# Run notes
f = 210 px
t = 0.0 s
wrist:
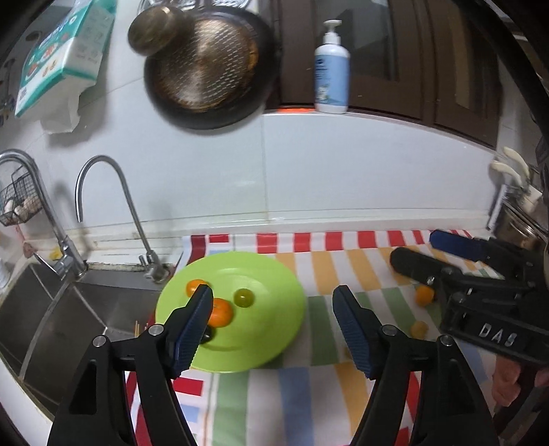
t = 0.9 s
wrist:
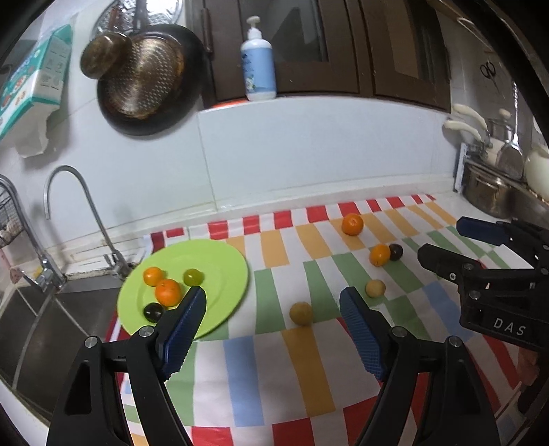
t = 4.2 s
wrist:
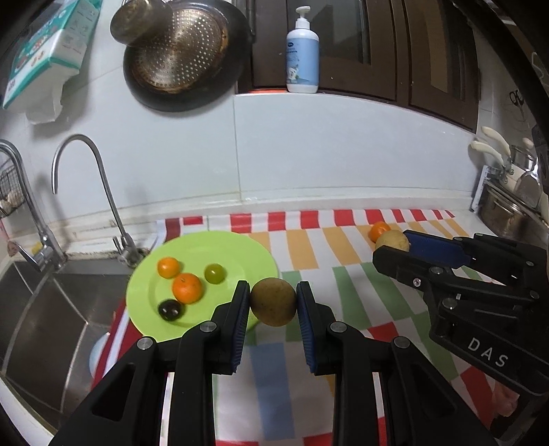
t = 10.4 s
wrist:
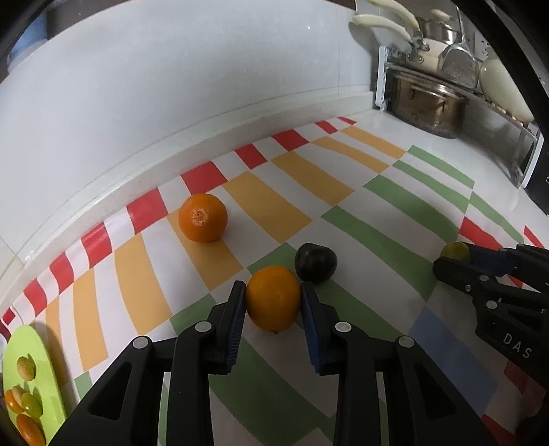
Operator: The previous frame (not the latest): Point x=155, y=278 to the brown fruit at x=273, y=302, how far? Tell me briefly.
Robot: That's roughly 25.3 cm.
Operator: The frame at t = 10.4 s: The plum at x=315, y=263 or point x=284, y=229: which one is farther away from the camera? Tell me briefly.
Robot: Point x=284, y=229 is deeper.
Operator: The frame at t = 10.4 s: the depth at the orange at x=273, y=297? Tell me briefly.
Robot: I'd say 10.2 cm.
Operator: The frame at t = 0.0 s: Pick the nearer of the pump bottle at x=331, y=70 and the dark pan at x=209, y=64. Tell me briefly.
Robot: The dark pan is closer to the camera.
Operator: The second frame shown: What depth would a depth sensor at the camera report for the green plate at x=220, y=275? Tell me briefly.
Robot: It's 31.0 cm away.
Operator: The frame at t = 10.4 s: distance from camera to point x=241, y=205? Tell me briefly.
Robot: Roughly 20.3 cm.
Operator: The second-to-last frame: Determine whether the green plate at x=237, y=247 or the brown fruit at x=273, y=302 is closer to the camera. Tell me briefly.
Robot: The brown fruit is closest.
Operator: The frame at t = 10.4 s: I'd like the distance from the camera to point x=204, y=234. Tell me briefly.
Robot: Somewhere near 16.1 cm.
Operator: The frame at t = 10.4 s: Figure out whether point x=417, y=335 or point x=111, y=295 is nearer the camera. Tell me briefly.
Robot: Going with point x=417, y=335.
